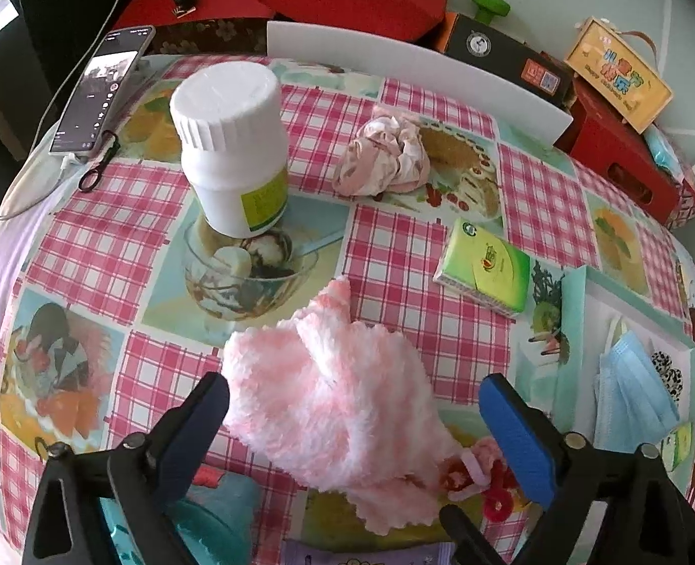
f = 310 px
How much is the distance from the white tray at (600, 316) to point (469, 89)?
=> 28.9 cm
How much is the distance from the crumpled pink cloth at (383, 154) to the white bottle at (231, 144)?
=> 10.9 cm
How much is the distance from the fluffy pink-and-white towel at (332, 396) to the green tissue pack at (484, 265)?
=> 12.5 cm
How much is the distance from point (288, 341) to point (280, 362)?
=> 1.1 cm
